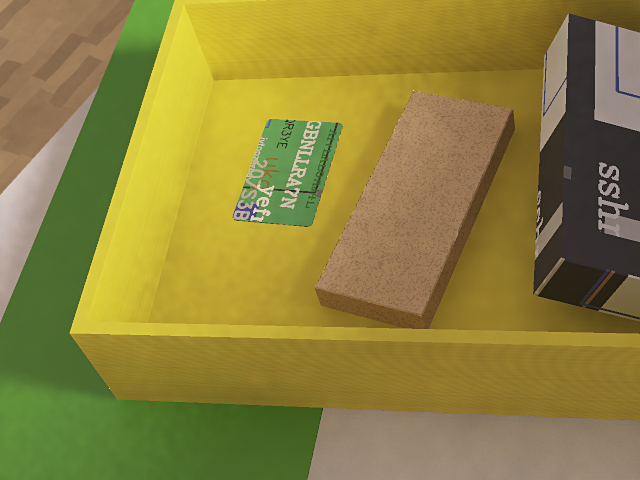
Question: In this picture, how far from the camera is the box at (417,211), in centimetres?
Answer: 66.9

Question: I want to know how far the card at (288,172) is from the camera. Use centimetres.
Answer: 73.4

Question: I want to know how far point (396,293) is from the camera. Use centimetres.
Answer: 63.8

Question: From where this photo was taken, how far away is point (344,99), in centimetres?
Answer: 76.4

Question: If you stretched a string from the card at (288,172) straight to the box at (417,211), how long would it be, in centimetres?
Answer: 10.5

